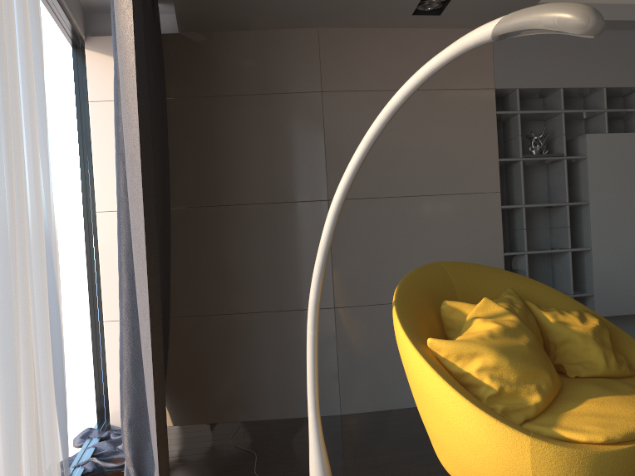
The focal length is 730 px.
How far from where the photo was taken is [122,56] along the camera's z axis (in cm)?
291

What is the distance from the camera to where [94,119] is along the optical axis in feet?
16.2

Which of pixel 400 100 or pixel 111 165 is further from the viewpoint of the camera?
pixel 111 165

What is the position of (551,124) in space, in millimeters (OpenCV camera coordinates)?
(1663, -819, 5058)

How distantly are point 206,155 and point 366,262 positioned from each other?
1.22 m

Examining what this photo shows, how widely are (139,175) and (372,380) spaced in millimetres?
2452

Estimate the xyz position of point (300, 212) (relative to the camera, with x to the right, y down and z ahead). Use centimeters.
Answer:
(-10, -16, 478)

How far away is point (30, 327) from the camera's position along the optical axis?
260 centimetres

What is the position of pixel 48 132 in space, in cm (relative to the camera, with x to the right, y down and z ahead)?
(-104, -41, 310)

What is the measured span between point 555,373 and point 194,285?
2655 millimetres

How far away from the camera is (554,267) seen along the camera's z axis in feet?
16.8

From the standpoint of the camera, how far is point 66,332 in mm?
3881

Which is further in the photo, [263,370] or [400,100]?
[263,370]

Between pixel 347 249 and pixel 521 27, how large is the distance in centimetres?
284

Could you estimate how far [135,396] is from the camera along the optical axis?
320 cm

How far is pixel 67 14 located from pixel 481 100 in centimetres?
252

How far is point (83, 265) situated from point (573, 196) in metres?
3.29

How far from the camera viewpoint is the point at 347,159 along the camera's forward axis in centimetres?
477

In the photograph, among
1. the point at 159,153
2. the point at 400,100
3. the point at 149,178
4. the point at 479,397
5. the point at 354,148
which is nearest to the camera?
the point at 400,100

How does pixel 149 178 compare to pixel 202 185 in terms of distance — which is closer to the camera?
pixel 149 178

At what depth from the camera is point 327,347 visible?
476cm

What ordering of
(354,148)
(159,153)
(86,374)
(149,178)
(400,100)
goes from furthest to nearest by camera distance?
(354,148), (86,374), (159,153), (149,178), (400,100)

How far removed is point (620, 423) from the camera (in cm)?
260
